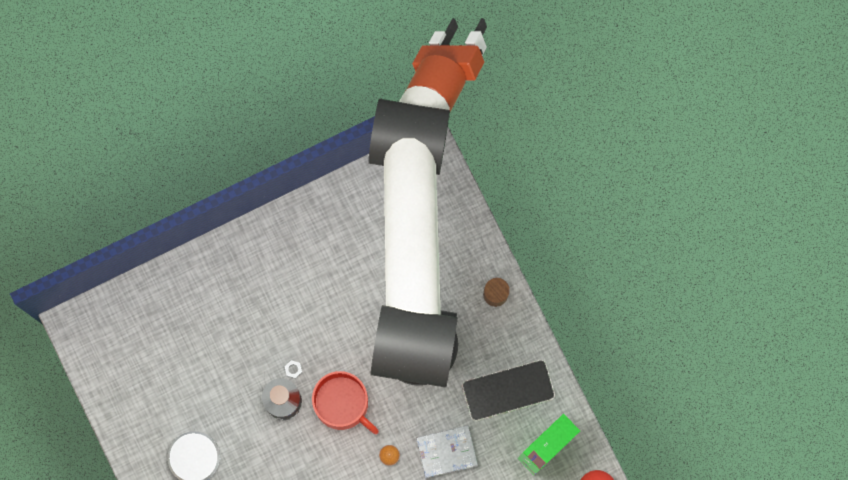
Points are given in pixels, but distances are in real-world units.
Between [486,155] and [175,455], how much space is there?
1052 millimetres

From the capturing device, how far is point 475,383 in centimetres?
385.3

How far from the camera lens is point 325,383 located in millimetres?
3855

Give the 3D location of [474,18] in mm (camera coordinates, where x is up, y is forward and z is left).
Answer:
(435, 4597, -99)

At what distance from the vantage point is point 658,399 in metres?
4.490

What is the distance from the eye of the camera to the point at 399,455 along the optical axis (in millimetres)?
3823

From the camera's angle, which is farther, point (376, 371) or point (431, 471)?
point (431, 471)

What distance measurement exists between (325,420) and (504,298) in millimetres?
354

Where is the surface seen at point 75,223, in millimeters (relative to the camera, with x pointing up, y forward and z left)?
(32, 4530, 674)

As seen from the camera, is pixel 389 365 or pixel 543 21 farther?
pixel 543 21

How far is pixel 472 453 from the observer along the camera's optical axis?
381.7cm

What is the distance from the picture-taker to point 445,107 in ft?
11.451

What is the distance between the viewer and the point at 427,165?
11.171 ft

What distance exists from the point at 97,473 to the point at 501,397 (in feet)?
3.227

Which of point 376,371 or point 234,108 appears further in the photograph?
point 234,108

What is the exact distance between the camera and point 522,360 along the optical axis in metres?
3.868

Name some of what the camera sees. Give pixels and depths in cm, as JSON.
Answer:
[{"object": "ball", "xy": [389, 455], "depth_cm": 380.9}, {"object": "cylinder", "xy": [496, 292], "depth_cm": 382.8}]

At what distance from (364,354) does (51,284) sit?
0.532m
